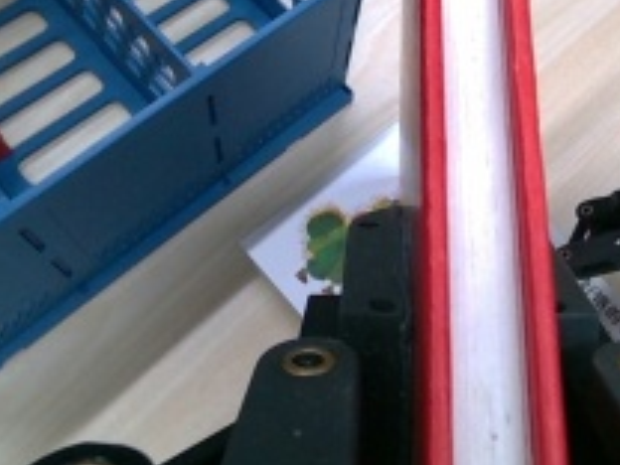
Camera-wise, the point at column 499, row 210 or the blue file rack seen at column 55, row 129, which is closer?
Going with the point at column 499, row 210.

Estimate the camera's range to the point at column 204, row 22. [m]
Depth: 0.362 m.

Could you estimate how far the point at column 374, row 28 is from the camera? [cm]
36.8 cm.

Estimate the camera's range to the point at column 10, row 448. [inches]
Somewhere near 11.2 in.

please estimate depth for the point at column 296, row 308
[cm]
About 29.6 cm.

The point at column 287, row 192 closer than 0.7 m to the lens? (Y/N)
Y

